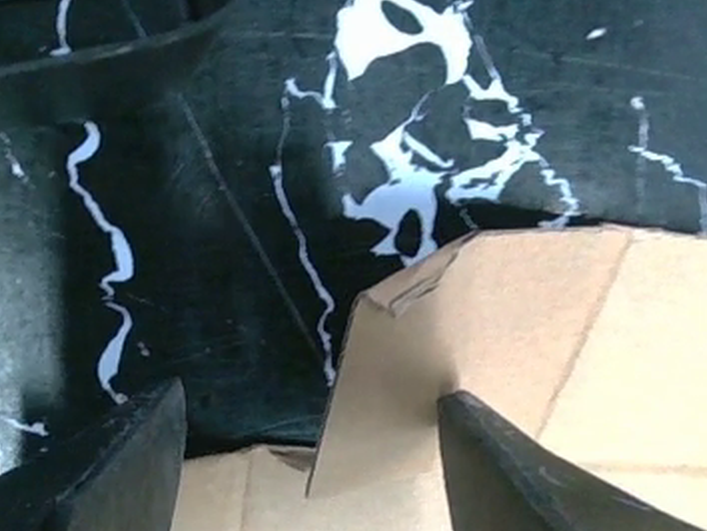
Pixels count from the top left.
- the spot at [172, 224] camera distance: 15.1 centimetres
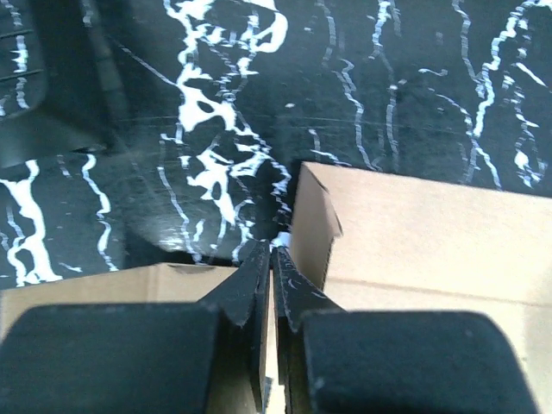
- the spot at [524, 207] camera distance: 17.7 centimetres
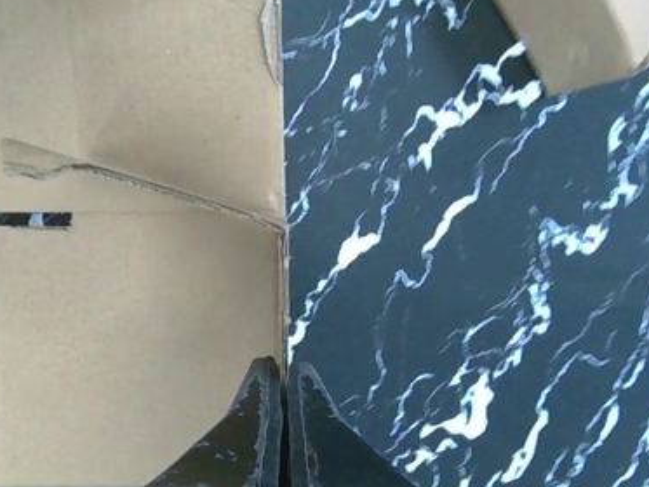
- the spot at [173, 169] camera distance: 17.7 centimetres
